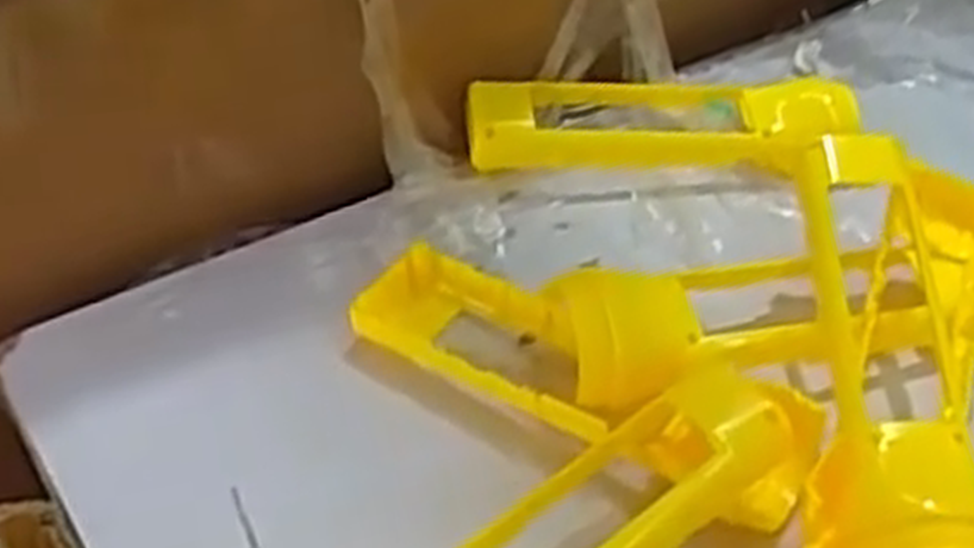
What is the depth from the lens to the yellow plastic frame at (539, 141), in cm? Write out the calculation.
Edge pixels: (467, 127), (861, 122)
Real size parallel to the image plane ≈ 16.6 cm
Size in the image = sqrt((861 - 467)^2 + (127 - 122)^2) = 394 px
Focal length ≈ 1350 px
Depth = focal length * real size / size in the image = 1350 * 16.6 / 394 = 56.9 cm
